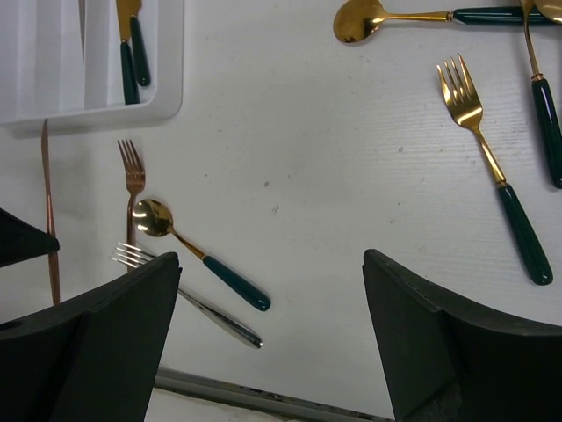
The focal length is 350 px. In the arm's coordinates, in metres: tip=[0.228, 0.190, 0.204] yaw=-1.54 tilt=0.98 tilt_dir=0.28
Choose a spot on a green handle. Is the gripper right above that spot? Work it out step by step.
Green handle: at (531, 252)
Where the gripper would land: (347, 245)
Error right in the image ~ 0.144 m
Error up in the image ~ -0.005 m
Image right, in the arm's axes = (cos(yaw), sin(yaw)) = (cos(-1.54), sin(-1.54)) = (0.031, -1.000)
Image up, in the arm's axes = (-sin(yaw), cos(yaw)) = (1.000, 0.031)
Move = error right * image right + error up * image up = 0.144 * (0.031, -1.000) + (-0.005) * (1.000, 0.031) = (-0.001, -0.144) m
Target = tip + move = (0.228, 0.190) + (-0.001, -0.144) = (0.227, 0.046) m
Distance to move = sqrt((-0.001)**2 + (-0.144)**2) = 0.144 m
Lined up (within 0.02 m)? 0.144 >= 0.02, so no
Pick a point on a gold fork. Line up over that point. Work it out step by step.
Gold fork: at (463, 103)
Where the gripper would land: (347, 245)
Error right in the image ~ 0.101 m
Error up in the image ~ 0.118 m
Image right, in the arm's axes = (cos(yaw), sin(yaw)) = (cos(-1.54), sin(-1.54)) = (0.031, -1.000)
Image up, in the arm's axes = (-sin(yaw), cos(yaw)) = (1.000, 0.031)
Move = error right * image right + error up * image up = 0.101 * (0.031, -1.000) + 0.118 * (1.000, 0.031) = (0.121, -0.097) m
Target = tip + move = (0.228, 0.190) + (0.121, -0.097) = (0.349, 0.093) m
Distance to move = sqrt(0.121**2 + (-0.097)**2) = 0.155 m
Lined up before moving (within 0.02 m)? 0.155 >= 0.02, so no
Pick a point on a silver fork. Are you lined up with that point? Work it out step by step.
Silver fork: at (129, 255)
Where the gripper would land: (347, 245)
Error right in the image ~ -0.251 m
Error up in the image ~ -0.011 m
Image right, in the arm's axes = (cos(yaw), sin(yaw)) = (cos(-1.54), sin(-1.54)) = (0.031, -1.000)
Image up, in the arm's axes = (-sin(yaw), cos(yaw)) = (1.000, 0.031)
Move = error right * image right + error up * image up = -0.251 * (0.031, -1.000) + (-0.011) * (1.000, 0.031) = (-0.019, 0.251) m
Target = tip + move = (0.228, 0.190) + (-0.019, 0.251) = (0.209, 0.441) m
Distance to move = sqrt((-0.019)**2 + 0.251**2) = 0.252 m
Lined up (within 0.02 m)? 0.252 >= 0.02, so no
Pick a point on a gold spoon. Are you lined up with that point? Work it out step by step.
Gold spoon: at (360, 18)
Where the gripper would land: (347, 245)
Error right in the image ~ 0.020 m
Error up in the image ~ 0.206 m
Image right, in the arm's axes = (cos(yaw), sin(yaw)) = (cos(-1.54), sin(-1.54)) = (0.031, -1.000)
Image up, in the arm's axes = (-sin(yaw), cos(yaw)) = (1.000, 0.031)
Move = error right * image right + error up * image up = 0.020 * (0.031, -1.000) + 0.206 * (1.000, 0.031) = (0.207, -0.014) m
Target = tip + move = (0.228, 0.190) + (0.207, -0.014) = (0.435, 0.176) m
Distance to move = sqrt(0.207**2 + (-0.014)**2) = 0.207 m
Lined up (within 0.02 m)? 0.207 >= 0.02, so no
